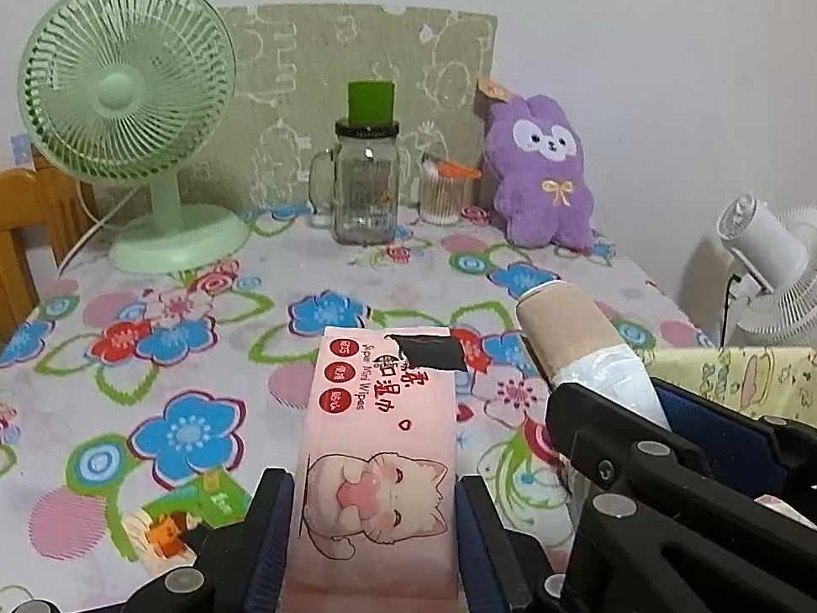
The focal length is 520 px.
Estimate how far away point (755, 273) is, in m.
0.669
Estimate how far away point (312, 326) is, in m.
0.456
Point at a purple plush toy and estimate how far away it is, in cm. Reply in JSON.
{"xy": [543, 197], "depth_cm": 58.7}
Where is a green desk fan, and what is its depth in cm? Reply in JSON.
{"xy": [128, 68], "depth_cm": 36.9}
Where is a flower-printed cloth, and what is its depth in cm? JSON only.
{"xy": [137, 406], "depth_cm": 36.2}
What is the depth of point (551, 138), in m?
0.597
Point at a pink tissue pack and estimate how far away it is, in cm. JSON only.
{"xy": [371, 562], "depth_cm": 11.0}
